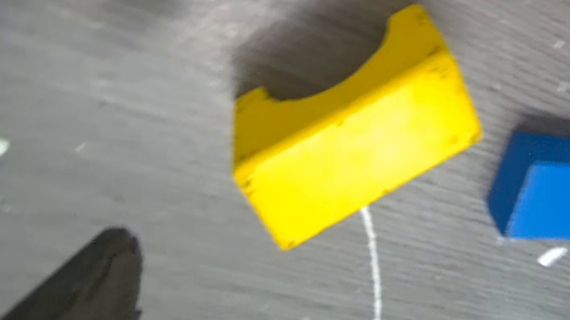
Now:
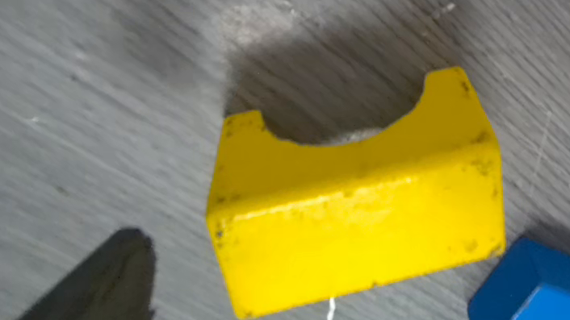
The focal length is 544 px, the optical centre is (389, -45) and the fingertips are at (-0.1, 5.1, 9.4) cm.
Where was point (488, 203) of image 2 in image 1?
[455, 99]
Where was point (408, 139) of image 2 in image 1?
[379, 69]
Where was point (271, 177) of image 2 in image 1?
[275, 131]
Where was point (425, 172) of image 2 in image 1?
[397, 89]
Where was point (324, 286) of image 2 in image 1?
[343, 205]
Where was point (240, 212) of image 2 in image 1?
[257, 163]
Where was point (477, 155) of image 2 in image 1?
[434, 63]
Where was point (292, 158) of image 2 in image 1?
[289, 112]
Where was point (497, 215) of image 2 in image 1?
[467, 107]
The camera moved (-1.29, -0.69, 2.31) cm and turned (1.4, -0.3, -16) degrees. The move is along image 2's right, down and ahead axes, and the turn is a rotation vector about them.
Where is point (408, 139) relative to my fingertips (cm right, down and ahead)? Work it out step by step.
In image 1: (379, 69)
Lens distortion: small
Without the rotation = (379, 69) rotated by (-1.4, 0.3, 16) degrees = (349, 76)
Shift in y = 76 − 139 = -63 px
Pixels from centre = 76 − (-45) = 121 px
Depth = (focal length × move down − pixels from centre × move ahead) / shift = (544 × (-0.69) − 121 × 2.31) / (-63) = (-375.36 − 279.51) / (-63) = -654.87 / (-63) = 10.4 cm
Right of the camera ≈ 0.4 cm
Down from the camera ≈ 3.3 cm
Offset = (right, down, depth) − fingertips = (0.4, 3.3, 10.4) − (-0.1, 5.1, 9.4) = (0.5, -1.8, 1.0) cm
Would closing now pinch that exact spot? no
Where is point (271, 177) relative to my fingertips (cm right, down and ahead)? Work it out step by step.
In image 1: (275, 131)
Lens distortion: small
Without the rotation = (275, 131) rotated by (-1.4, 0.3, 16) degrees = (231, 107)
Shift in y = 107 − 177 = -70 px
Pixels from centre = 107 − (-45) = 152 px
Depth = (focal length × move down − pixels from centre × move ahead) / shift = (544 × (-0.69) − 152 × 2.31) / (-70) = (-375.36 − 351.12) / (-70) = -726.48 / (-70) = 10.4 cm
Right of the camera ≈ -2.3 cm
Down from the camera ≈ 4.0 cm
Offset = (right, down, depth) − fingertips = (-2.3, 4.0, 10.4) − (-0.1, 5.1, 9.4) = (-2.2, -1.1, 1.0) cm
Would closing now pinch that exact spot? maybe
